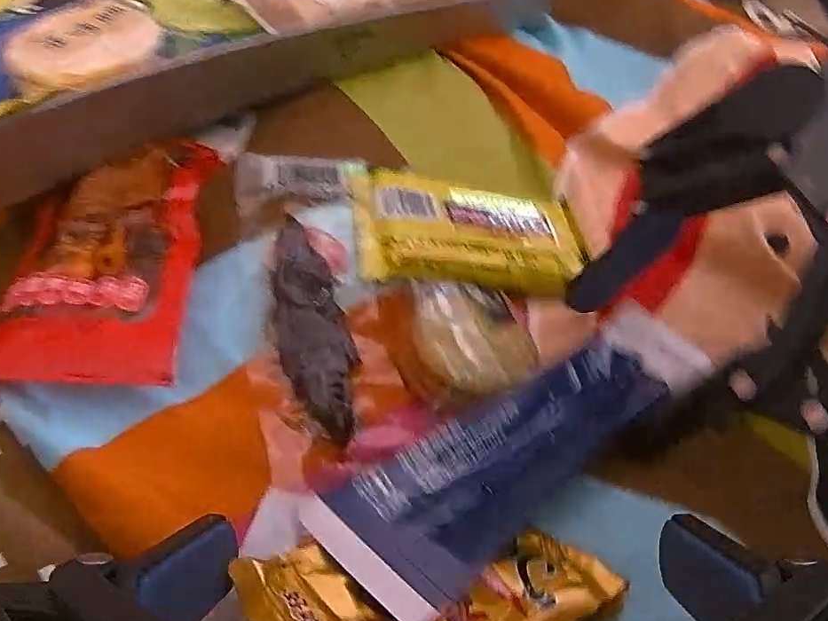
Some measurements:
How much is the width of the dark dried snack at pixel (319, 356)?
2.5 cm.
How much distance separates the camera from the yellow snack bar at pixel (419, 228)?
25.8 cm.
